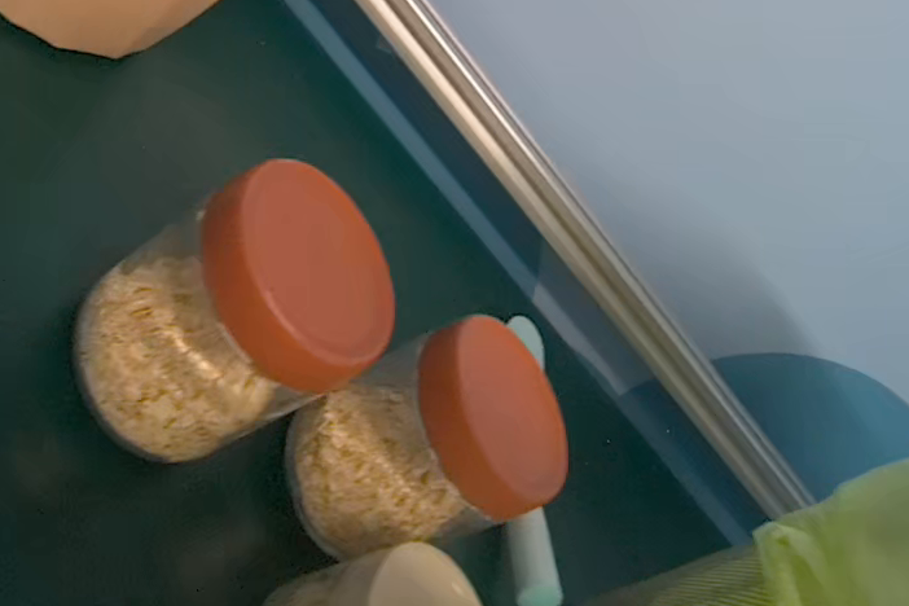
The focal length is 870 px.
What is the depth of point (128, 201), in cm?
40.2
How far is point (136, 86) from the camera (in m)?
0.438
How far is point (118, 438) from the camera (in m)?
0.327
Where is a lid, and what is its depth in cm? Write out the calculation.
Position in the image: (291, 251)
Endpoints: (237, 179), (357, 374)
Span in pixels = √((357 − 237)² + (374 − 179)²) = 229 px
Actual span ≈ 7.3 cm
Depth = focal length × actual span / span in pixels = 870 × 7.3 / 229 = 27.7 cm
